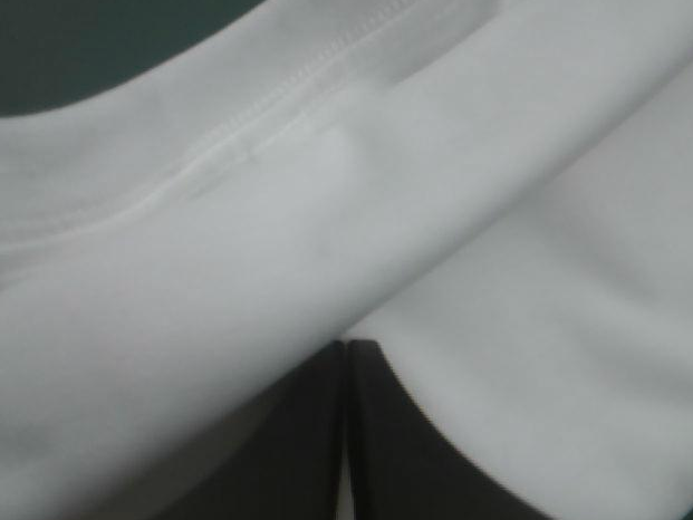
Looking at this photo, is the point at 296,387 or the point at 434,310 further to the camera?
the point at 434,310

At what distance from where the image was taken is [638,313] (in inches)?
5.88

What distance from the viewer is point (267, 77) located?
4.55 inches

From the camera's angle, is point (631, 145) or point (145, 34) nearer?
point (145, 34)

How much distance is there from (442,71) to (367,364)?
75 mm

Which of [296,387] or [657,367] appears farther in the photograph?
[657,367]

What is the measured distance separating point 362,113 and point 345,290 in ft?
0.136

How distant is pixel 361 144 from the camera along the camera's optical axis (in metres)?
0.124

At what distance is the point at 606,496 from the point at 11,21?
0.559ft

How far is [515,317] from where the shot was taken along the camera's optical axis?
13.7 centimetres

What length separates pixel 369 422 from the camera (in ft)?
0.279

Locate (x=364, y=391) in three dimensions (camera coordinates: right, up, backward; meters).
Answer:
(0.003, -0.022, -0.094)

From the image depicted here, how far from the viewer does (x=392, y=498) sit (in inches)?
2.56

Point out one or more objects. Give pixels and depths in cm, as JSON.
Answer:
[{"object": "stitched hem", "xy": [269, 113], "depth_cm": 11.7}]

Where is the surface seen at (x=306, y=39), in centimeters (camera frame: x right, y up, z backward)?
(-0.9, 4.8, -11.8)

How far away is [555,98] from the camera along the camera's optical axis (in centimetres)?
13.7

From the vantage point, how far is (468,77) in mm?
134
